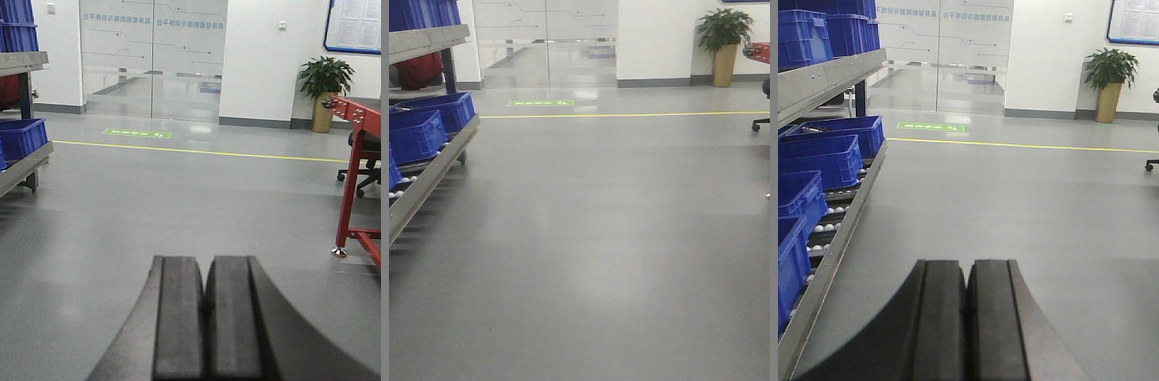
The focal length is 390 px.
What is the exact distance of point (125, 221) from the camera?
2.31m

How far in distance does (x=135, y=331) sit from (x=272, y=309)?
3.1cm

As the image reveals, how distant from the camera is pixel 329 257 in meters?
2.02

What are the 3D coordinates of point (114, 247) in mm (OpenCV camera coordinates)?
(-386, 288, 2014)

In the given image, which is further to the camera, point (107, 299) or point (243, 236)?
point (243, 236)

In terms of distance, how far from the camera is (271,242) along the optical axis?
7.046ft

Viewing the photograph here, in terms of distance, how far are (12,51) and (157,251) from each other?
1221mm

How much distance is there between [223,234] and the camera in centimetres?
220.0

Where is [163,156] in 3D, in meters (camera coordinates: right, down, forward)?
(-0.248, -0.308, 3.582)

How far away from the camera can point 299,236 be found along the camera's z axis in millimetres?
2222

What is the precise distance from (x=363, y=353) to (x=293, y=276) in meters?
0.49

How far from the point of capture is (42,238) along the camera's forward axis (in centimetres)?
207.4

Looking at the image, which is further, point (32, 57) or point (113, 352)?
point (32, 57)

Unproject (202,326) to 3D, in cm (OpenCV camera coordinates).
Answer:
(0.3, 3.0, 8.8)

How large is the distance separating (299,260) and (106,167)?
1835 mm

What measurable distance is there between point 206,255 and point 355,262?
760 millimetres

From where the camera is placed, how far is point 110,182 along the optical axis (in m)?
2.90

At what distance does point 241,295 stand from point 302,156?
390.4 centimetres

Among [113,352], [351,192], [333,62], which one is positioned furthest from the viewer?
[333,62]

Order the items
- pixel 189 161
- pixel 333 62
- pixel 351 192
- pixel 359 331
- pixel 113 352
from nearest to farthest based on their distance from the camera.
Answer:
1. pixel 113 352
2. pixel 359 331
3. pixel 351 192
4. pixel 189 161
5. pixel 333 62

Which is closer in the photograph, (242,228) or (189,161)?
(242,228)

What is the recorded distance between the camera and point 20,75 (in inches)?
92.81

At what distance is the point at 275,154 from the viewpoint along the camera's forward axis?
3872 millimetres
